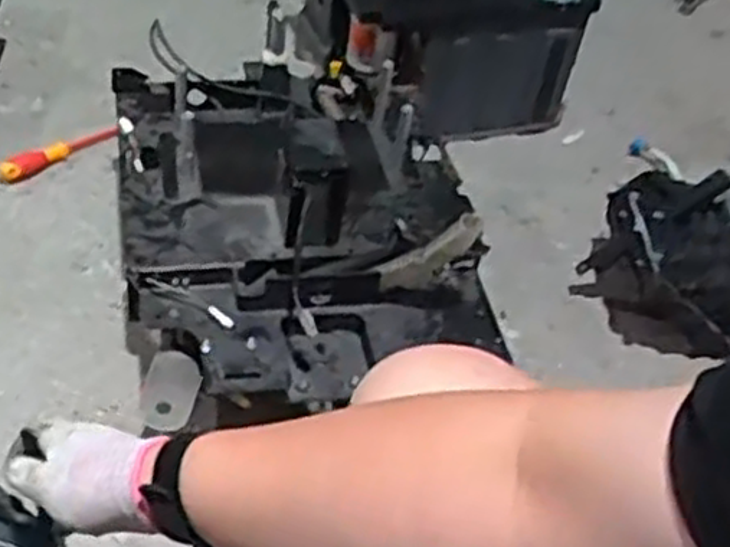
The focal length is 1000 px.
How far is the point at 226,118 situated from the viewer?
4.201ft

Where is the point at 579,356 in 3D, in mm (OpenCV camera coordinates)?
(276, 107, 1332)

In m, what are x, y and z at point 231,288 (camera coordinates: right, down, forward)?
(-0.147, 0.017, 1.090)

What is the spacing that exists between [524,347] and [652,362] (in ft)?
0.518

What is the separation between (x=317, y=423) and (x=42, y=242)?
89.7 cm

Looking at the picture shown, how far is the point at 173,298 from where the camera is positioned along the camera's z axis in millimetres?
1071

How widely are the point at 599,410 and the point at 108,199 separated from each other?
3.500 feet

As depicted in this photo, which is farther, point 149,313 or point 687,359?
point 687,359

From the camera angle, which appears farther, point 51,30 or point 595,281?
point 51,30

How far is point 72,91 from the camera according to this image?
1.533 m

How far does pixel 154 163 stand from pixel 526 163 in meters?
0.647

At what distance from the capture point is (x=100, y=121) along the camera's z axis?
62.25 inches

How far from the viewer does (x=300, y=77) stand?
1246 mm

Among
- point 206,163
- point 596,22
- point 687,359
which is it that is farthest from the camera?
point 596,22

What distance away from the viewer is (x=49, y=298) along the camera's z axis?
1.257 m

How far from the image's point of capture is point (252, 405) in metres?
1.040

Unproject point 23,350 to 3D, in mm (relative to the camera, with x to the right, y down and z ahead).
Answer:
(-421, 96, 1199)

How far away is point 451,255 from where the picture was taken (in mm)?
1079

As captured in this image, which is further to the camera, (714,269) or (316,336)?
(714,269)

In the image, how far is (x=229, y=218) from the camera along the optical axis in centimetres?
113.1

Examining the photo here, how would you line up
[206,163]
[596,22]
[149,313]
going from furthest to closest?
[596,22] > [206,163] > [149,313]

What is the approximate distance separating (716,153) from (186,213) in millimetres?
953

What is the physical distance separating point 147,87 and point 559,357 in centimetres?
64.2
